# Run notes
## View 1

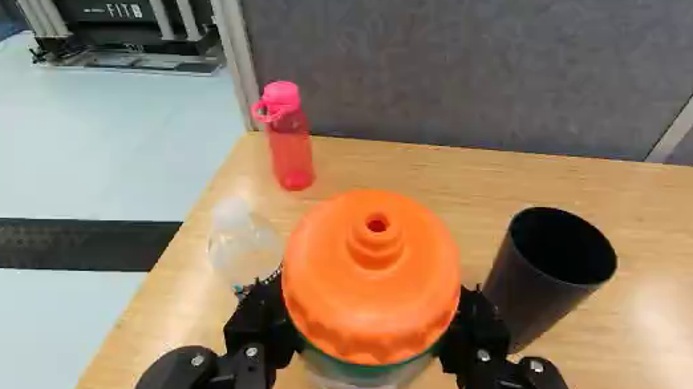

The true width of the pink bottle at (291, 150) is 6.2 centimetres.
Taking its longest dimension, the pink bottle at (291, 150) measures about 17.4 centimetres.
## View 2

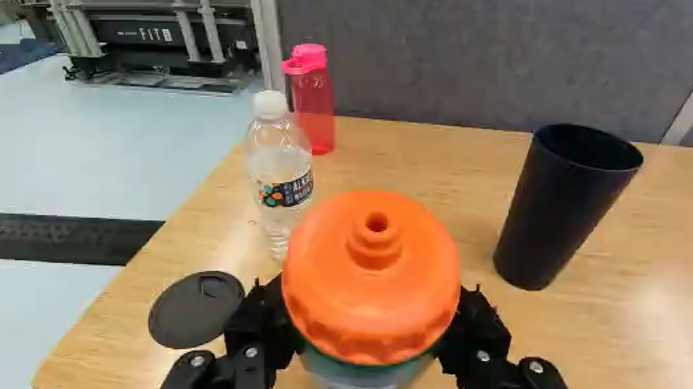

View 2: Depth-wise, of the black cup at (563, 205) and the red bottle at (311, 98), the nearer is the black cup.
